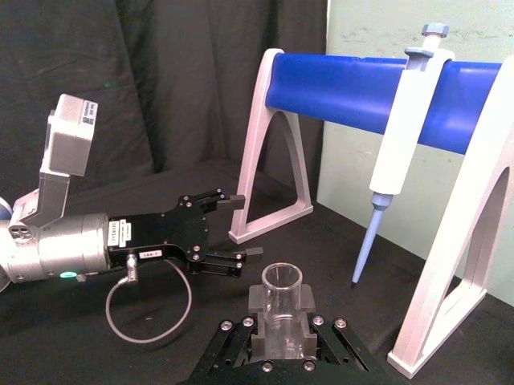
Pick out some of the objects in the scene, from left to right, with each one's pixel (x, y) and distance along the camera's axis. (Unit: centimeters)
- white and blue pipette: [418, 82], 24.5 cm
- blue and white rack: [465, 108], 24.6 cm

